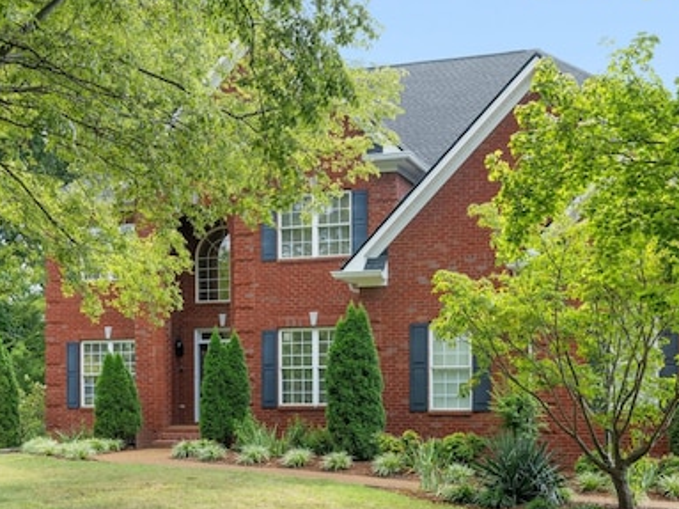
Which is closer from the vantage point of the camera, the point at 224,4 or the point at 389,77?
the point at 224,4

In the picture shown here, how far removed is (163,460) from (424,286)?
20.9 feet

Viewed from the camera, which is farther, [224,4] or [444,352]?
[444,352]

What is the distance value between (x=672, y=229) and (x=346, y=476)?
9.94 metres

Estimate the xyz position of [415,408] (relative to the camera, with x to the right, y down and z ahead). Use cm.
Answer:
(156, 315, 1833)

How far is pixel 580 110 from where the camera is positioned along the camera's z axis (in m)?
8.82

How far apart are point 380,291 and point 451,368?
87.2 inches

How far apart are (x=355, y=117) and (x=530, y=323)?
11.7 feet

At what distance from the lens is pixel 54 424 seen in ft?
77.1

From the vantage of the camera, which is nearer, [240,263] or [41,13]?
[41,13]

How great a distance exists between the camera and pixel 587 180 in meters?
8.61

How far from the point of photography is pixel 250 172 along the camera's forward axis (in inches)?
435

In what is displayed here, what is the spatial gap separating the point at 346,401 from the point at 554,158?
10076 mm

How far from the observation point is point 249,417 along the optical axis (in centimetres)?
1961

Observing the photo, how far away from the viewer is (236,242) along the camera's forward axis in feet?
69.3

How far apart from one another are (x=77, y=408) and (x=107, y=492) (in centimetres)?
1039

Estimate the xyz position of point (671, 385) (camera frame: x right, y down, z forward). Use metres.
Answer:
(4.48, 1.77, 11.99)

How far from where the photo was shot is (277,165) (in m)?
8.74

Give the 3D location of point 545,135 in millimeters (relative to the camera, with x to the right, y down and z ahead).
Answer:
(2085, -1204, 9041)

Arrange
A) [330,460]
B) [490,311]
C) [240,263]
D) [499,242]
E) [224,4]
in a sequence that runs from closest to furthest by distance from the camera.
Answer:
[224,4] < [499,242] < [490,311] < [330,460] < [240,263]

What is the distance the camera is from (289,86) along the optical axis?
26.1 ft

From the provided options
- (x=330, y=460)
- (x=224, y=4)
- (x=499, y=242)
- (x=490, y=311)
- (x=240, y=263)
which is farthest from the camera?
(x=240, y=263)

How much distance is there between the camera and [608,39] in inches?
354
